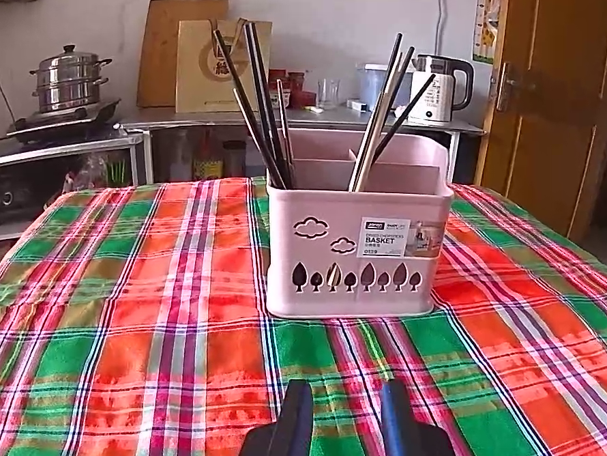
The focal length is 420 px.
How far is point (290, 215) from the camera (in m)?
0.31
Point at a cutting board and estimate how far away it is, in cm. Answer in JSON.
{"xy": [156, 90], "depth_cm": 133.4}
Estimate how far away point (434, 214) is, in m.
0.32
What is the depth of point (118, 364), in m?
0.27
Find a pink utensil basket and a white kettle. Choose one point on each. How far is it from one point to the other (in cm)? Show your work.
Pink utensil basket: at (361, 253), depth ≈ 33.2 cm
White kettle: at (436, 106), depth ≈ 126.4 cm
Gap across the image ≈ 61.7 cm
Depth gap = 126.4 − 33.2 = 93.2 cm
Distance = √(gap across the image² + depth gap²) = √(61.7² + 93.2²) = 111.8 cm
